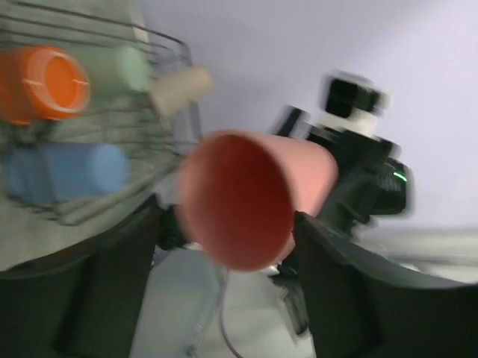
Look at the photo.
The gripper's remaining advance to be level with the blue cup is 14.9 cm.
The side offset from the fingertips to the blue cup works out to 22.6 cm left.
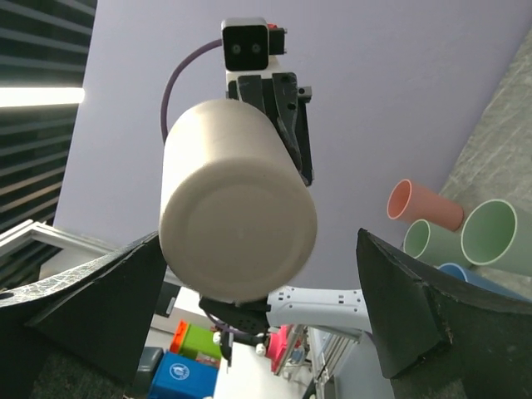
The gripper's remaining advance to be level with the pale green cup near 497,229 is 17.2 cm.
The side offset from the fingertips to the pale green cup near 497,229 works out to 31.2 cm right.
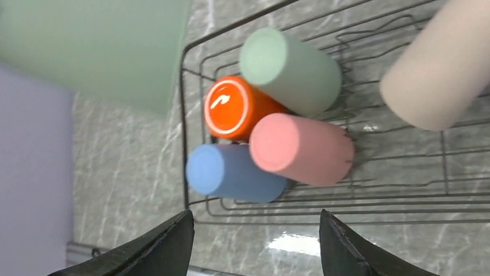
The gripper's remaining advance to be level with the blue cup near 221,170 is 15.9 cm.
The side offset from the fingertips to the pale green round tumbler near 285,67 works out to 2.4 cm right.
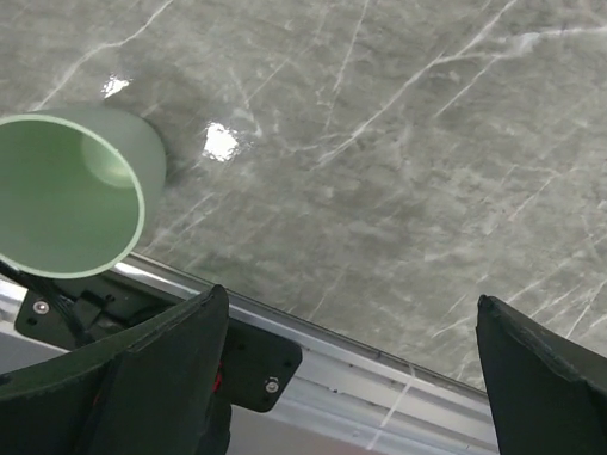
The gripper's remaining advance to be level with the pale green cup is 13.5 cm.
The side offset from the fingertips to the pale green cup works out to 17.9 cm left.
